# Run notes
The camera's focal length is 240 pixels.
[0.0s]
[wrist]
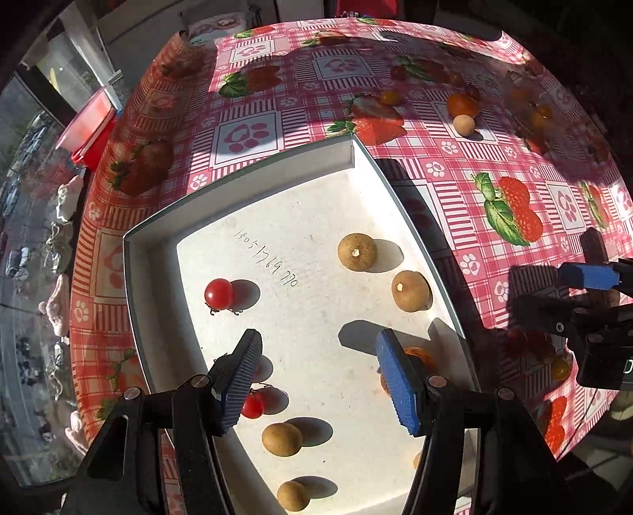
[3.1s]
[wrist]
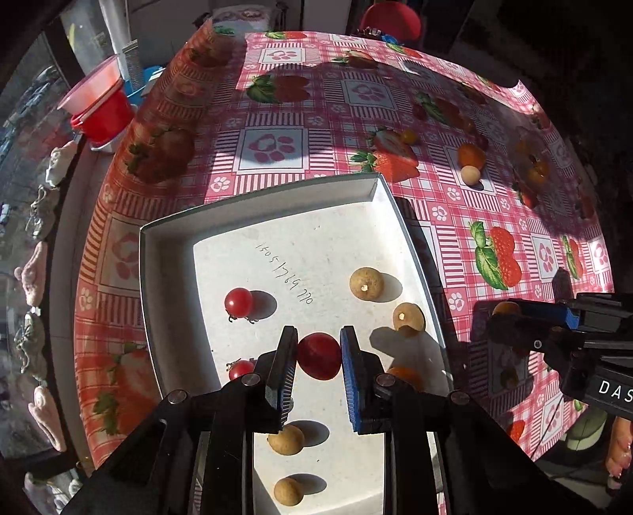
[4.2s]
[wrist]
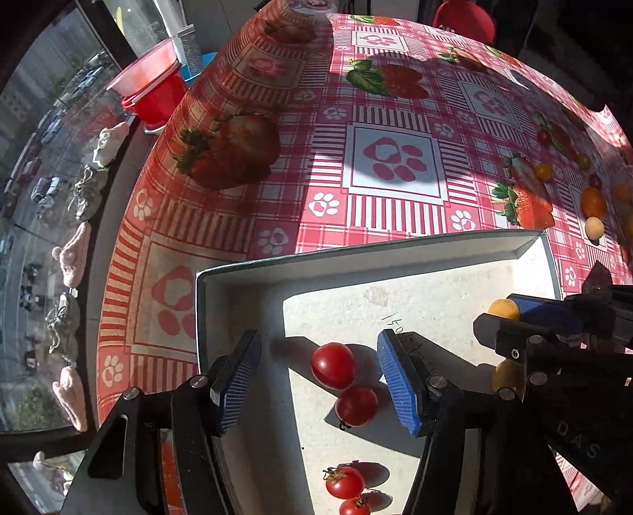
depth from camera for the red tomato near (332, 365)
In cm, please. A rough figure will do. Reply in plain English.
It's 11 cm away.
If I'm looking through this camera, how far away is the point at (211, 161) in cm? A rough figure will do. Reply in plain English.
Depth: 15 cm.
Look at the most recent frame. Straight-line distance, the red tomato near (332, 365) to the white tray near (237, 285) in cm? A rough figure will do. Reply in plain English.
They're about 7 cm apart.
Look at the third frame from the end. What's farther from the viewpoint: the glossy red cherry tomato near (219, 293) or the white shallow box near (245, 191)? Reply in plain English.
The white shallow box is further away.
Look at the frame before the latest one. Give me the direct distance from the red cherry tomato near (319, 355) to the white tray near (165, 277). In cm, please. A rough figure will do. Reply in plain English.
Around 15 cm, point to point.
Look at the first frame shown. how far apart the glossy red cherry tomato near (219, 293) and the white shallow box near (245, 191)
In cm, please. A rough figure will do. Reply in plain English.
Roughly 8 cm.
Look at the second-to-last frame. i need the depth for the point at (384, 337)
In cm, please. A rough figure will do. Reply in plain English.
Around 19 cm.
